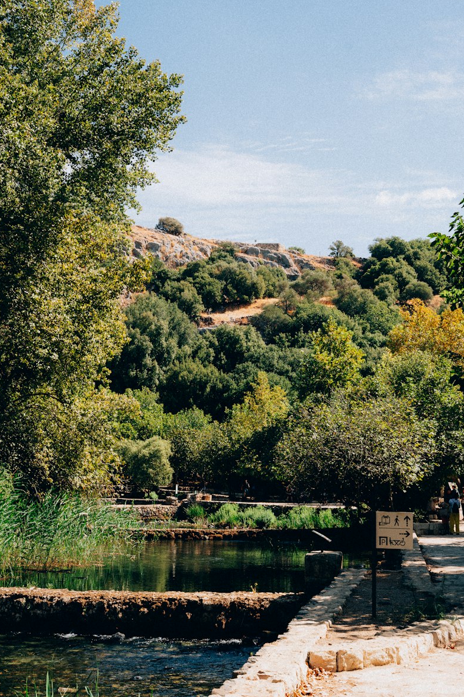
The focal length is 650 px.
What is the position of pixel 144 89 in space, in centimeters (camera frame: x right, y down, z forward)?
(-203, -604, 1487)

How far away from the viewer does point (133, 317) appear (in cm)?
7265

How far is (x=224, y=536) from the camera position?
2637cm

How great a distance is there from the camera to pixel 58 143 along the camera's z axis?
1504 cm

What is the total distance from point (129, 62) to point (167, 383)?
50223 millimetres

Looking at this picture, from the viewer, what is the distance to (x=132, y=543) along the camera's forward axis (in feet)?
68.6

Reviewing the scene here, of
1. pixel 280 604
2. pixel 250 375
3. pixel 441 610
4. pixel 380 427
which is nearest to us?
pixel 441 610

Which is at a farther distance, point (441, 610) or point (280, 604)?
point (280, 604)

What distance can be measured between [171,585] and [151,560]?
4.06 metres

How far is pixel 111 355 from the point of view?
17656 millimetres

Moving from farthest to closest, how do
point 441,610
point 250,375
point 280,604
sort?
point 250,375 → point 280,604 → point 441,610

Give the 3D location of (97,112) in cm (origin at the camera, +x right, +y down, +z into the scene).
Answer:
(-309, -543, 1476)

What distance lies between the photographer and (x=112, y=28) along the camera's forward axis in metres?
17.0

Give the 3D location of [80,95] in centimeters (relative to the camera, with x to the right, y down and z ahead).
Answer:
(-356, -596, 1504)

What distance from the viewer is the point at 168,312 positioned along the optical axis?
7669 cm

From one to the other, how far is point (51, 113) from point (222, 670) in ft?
37.0

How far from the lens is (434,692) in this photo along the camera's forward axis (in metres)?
5.61

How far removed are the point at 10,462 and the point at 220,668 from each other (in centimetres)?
996

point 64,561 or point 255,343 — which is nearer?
point 64,561

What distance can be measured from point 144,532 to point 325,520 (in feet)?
22.9

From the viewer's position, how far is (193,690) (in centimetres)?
825

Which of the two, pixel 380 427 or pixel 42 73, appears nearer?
pixel 42 73

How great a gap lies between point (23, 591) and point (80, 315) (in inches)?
266
